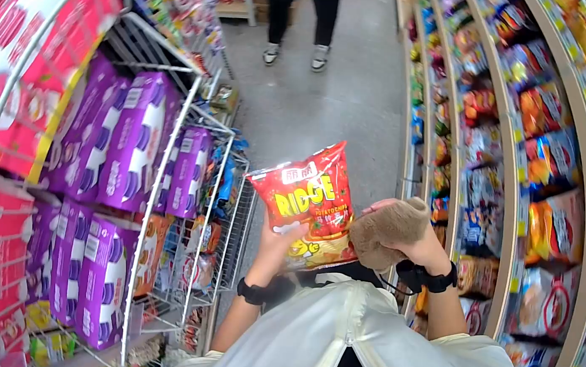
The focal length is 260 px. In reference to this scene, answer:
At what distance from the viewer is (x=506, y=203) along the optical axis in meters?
0.50

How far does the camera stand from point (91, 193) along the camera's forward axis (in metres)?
0.39

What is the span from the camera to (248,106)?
164.9 centimetres

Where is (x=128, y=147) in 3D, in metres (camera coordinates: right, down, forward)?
(-0.283, -0.058, 0.378)

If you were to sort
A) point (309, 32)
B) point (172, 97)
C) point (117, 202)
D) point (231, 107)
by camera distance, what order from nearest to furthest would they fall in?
point (117, 202) → point (172, 97) → point (231, 107) → point (309, 32)

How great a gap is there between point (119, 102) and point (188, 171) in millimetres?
302

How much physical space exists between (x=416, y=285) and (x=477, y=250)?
487 millimetres

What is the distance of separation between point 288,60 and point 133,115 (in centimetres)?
148.1

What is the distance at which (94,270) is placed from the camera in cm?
33.3

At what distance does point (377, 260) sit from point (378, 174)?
47.83 inches

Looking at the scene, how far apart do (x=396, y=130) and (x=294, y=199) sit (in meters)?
1.39

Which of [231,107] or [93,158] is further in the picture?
[231,107]

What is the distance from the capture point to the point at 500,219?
0.60 m

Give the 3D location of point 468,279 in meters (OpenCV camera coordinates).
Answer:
(0.559, 0.320, 0.647)

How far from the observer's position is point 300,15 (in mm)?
1633

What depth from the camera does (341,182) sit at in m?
0.37

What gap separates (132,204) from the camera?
1.278 ft

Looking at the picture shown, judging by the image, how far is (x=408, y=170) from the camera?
132.8 cm

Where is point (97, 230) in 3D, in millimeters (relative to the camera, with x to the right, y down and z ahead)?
(-338, 88, 348)

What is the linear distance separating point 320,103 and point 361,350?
1567 millimetres

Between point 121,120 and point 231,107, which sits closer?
point 121,120

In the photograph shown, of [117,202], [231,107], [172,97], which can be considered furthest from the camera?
[231,107]
